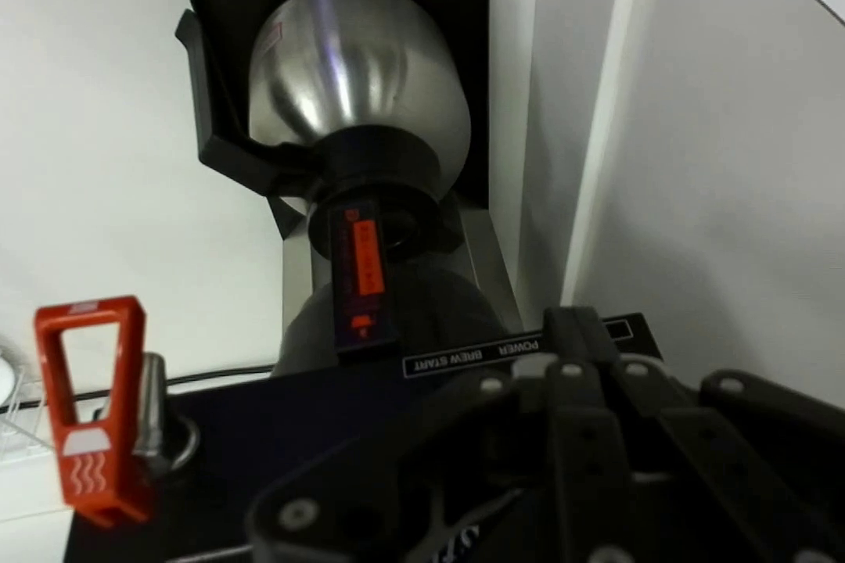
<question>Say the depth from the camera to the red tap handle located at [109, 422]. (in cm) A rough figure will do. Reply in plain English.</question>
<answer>The red tap handle located at [109, 422] lies at roughly 16 centimeters from the camera.</answer>
